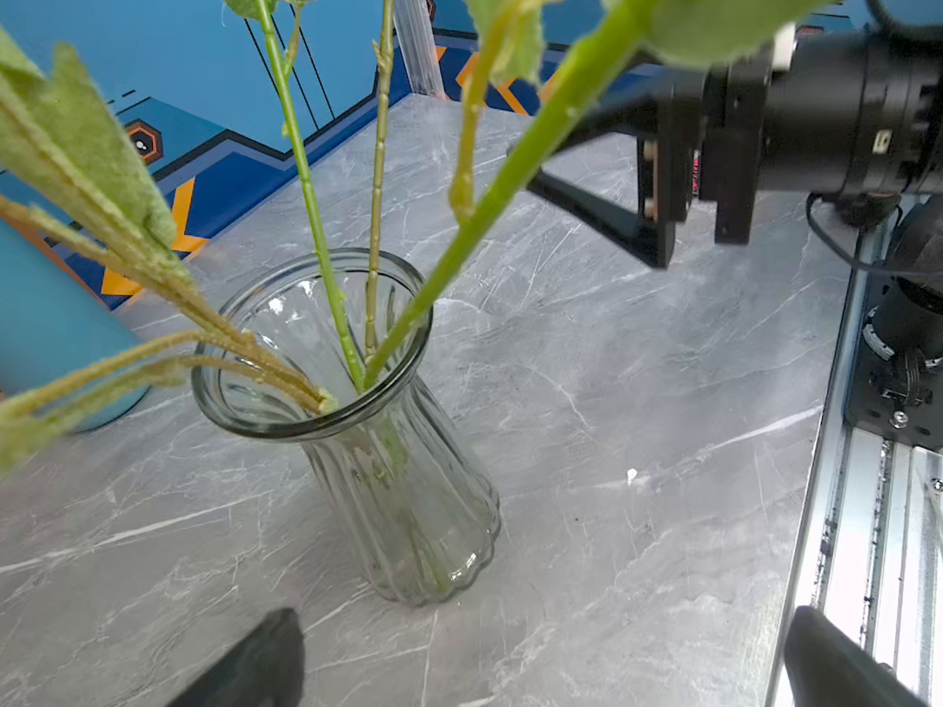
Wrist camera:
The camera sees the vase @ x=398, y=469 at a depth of twenty-five centimetres.
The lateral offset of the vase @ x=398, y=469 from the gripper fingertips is seven centimetres left.
